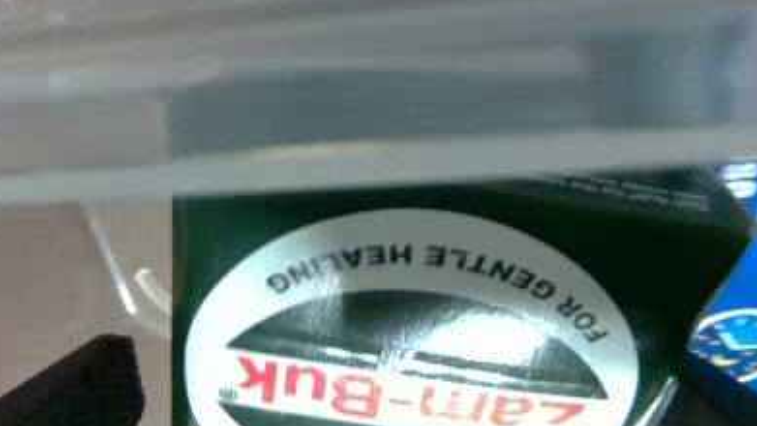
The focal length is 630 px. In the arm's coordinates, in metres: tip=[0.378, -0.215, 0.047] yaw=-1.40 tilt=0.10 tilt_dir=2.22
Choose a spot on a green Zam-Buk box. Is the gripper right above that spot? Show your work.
Green Zam-Buk box: at (432, 332)
Going straight down, the gripper lands at: (357, 364)
Error right in the image: about 0.010 m
Error up in the image: about 0.021 m
Image right, in the arm's axes = (cos(yaw), sin(yaw)) = (cos(-1.40), sin(-1.40)) = (0.170, -0.985)
Image up, in the arm's axes = (-sin(yaw), cos(yaw)) = (0.985, 0.170)
Move = error right * image right + error up * image up = 0.010 * (0.170, -0.985) + 0.021 * (0.985, 0.170) = (0.022, -0.006) m
New position = tip + move = (0.378, -0.215) + (0.022, -0.006) = (0.400, -0.221) m
Distance to move = sqrt(0.022^2 + (-0.006)^2) = 0.023 m
Lined up (within 0.02 m)? 0.023 >= 0.02, so no
